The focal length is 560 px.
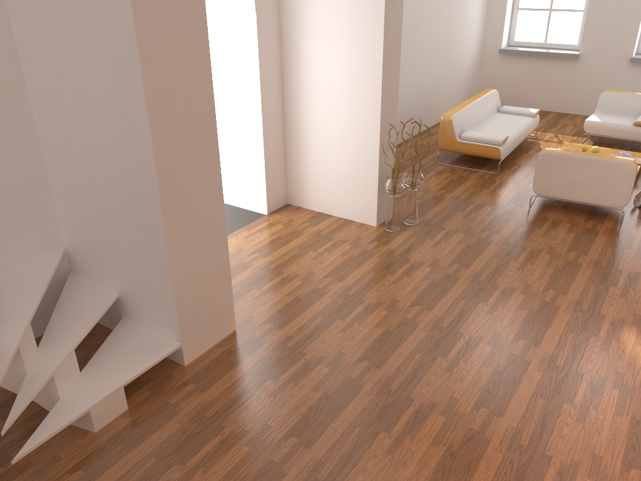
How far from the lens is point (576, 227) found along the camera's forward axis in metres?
5.51

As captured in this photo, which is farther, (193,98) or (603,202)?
(603,202)

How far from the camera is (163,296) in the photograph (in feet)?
11.5

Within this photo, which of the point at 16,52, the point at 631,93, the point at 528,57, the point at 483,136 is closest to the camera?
the point at 16,52

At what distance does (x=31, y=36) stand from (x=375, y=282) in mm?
2967

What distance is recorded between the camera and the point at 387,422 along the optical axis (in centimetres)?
319

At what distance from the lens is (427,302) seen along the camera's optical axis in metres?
4.32

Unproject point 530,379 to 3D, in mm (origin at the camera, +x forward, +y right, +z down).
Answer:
(3506, 1326, 880)

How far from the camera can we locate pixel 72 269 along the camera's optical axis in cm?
403

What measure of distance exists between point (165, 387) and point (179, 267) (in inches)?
30.1

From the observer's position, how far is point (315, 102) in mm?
5432

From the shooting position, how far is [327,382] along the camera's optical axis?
11.5 feet

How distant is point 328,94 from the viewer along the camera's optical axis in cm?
532

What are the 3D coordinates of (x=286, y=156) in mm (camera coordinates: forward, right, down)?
(5902, -363, -889)

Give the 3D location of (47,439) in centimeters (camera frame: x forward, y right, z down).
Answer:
(288, -141, 103)

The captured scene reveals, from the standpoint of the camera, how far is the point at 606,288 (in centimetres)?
448

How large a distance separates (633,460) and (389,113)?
3.44 m

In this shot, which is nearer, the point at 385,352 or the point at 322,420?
the point at 322,420

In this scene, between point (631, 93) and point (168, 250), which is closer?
point (168, 250)

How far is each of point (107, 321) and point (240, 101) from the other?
2574mm

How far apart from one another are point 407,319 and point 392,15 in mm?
2636

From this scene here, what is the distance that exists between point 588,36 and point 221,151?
22.2 feet

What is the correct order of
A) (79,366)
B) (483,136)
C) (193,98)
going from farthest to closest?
(483,136) → (79,366) → (193,98)
